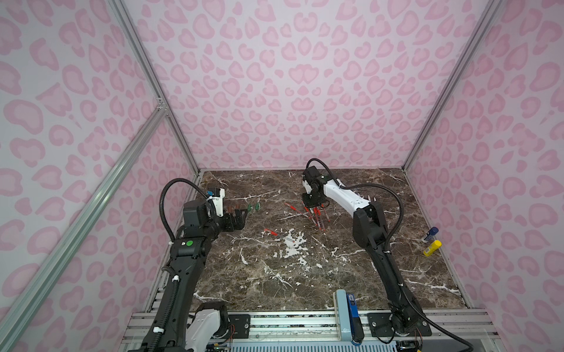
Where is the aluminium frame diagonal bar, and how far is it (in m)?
(153, 123), 0.854 m
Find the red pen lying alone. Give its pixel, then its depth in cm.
(266, 229), 99.0 cm
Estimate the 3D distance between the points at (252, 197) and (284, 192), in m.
0.164
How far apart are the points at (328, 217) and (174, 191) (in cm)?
75.0
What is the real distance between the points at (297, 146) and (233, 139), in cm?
32.9
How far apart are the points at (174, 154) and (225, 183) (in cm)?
27.7
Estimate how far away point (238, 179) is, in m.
1.195
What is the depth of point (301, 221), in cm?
101.9
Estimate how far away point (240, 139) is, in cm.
111.8
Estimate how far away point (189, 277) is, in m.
0.483
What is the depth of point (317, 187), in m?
0.816
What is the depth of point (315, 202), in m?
0.952
